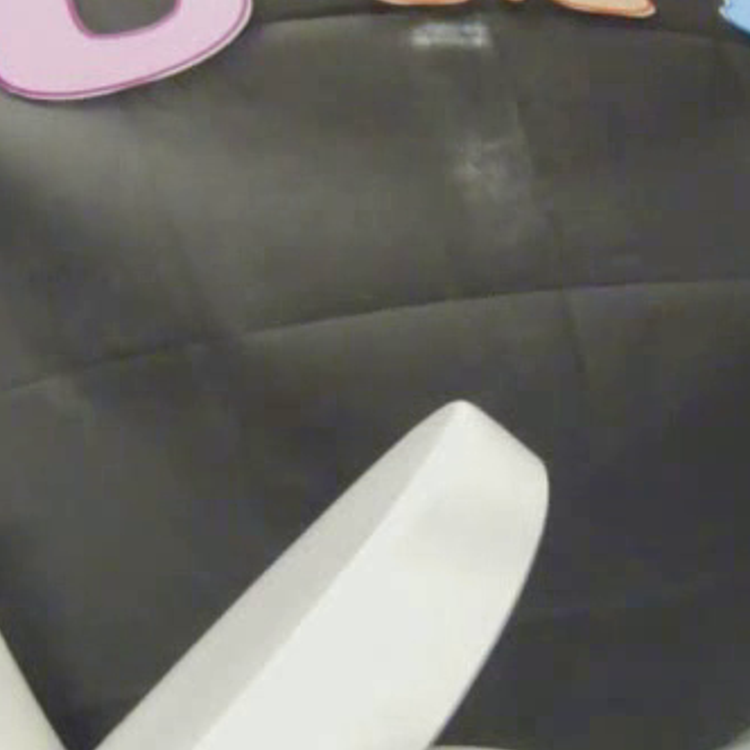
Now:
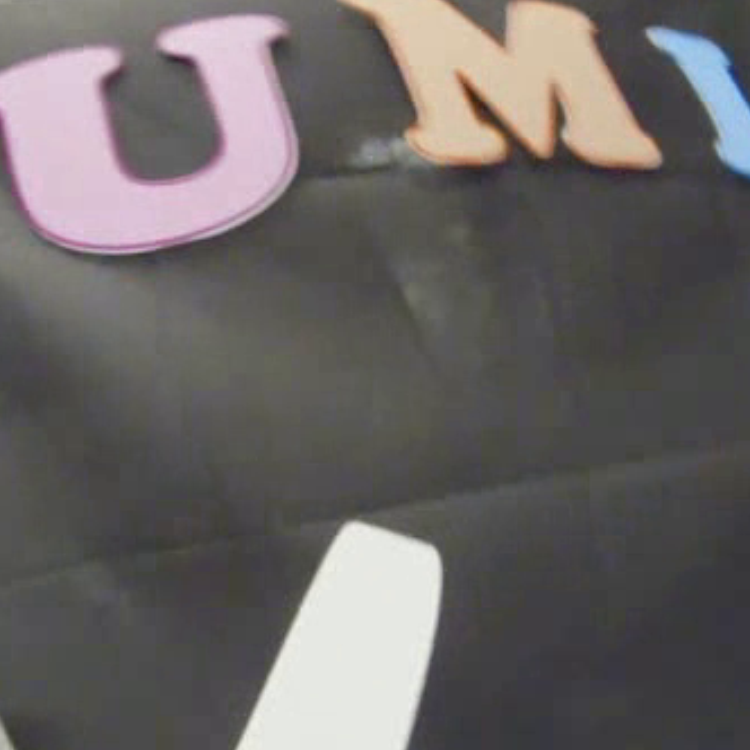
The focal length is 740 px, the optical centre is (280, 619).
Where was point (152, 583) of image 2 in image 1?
[115, 399]
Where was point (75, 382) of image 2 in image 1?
[40, 214]
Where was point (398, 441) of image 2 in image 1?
[363, 253]
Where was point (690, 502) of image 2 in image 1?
[688, 334]
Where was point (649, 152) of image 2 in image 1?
[639, 4]
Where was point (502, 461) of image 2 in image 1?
[476, 279]
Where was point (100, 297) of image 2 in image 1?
[62, 137]
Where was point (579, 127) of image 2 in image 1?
out of view
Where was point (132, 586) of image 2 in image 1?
[95, 402]
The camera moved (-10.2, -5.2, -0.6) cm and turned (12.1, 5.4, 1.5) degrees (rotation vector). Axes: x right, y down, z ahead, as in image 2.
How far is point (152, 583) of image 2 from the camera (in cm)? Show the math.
Same point in image 1: (115, 399)
Lens distortion: too large to triangulate
Depth by eye ≈ 66.4 cm
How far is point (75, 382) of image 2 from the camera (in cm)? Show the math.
Same point in image 1: (40, 214)
Lens distortion: too large to triangulate
Depth by eye ≈ 62.2 cm
